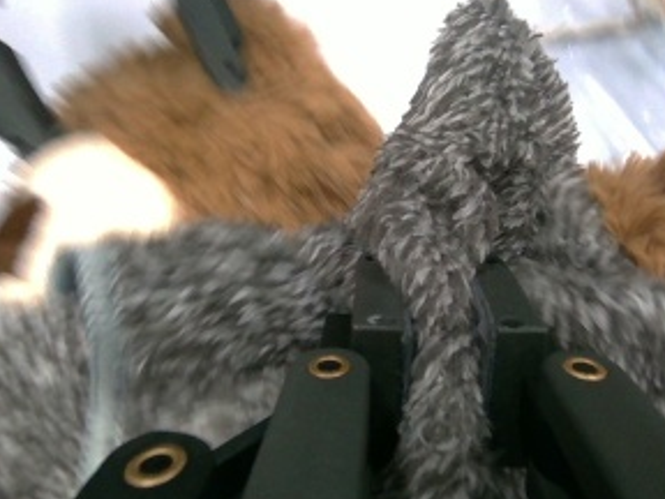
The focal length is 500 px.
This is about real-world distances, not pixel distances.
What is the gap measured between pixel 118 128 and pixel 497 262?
0.342 ft

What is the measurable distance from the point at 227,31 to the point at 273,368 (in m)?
0.104

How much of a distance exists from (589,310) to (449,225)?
29mm

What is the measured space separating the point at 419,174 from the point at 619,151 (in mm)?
255

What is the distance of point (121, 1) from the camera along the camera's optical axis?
32.2cm

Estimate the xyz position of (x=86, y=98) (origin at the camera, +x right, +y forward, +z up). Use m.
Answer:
(-0.068, 0.146, 0.042)

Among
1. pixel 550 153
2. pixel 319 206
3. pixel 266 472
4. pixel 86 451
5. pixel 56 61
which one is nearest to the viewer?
pixel 266 472

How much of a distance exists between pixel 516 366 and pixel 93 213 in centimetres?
10.4

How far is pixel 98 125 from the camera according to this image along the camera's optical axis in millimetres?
138

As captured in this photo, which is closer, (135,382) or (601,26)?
(135,382)

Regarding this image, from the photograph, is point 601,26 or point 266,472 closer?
point 266,472

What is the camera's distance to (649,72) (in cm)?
33.0

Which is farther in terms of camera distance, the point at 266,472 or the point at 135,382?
the point at 135,382

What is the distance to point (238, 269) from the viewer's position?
0.093 meters

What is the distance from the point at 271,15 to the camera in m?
0.158

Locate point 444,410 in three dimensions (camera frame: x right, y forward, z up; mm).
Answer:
(16, 71, -23)

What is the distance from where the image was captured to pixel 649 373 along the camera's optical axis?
8.0cm

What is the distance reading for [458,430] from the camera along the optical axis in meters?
0.070

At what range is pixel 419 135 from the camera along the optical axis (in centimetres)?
9.5

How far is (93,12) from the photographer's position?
0.314m

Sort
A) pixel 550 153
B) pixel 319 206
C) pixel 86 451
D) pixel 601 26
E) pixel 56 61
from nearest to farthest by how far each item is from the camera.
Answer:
pixel 86 451 → pixel 550 153 → pixel 319 206 → pixel 56 61 → pixel 601 26

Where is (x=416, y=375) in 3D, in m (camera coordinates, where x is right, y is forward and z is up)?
(0.013, 0.076, -0.019)

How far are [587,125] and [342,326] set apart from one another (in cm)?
28.0
